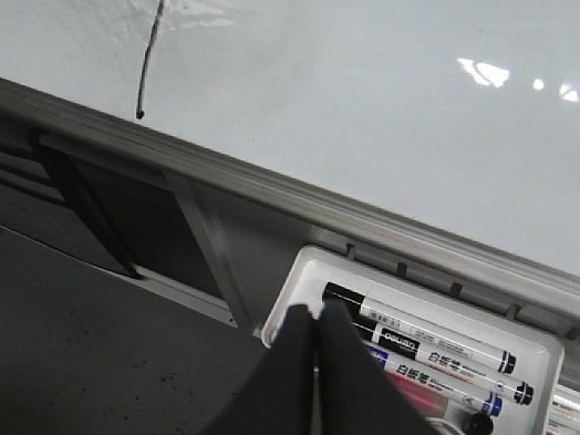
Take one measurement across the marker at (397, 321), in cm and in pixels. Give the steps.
True size ≈ 14.3 cm
Opposite edges: (323, 292), (514, 367)
Size in the image = √((514 - 323)² + (367 - 292)²) = 205 px
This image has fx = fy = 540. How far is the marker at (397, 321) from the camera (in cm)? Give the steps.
Depth = focal length × true size / size in the image = 540 × 14.3 / 205 = 37.7 cm
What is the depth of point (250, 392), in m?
0.080
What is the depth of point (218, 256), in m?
0.504
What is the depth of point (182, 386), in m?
1.048
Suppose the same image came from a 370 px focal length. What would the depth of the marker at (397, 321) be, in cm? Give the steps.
Depth = focal length × true size / size in the image = 370 × 14.3 / 205 = 25.8 cm
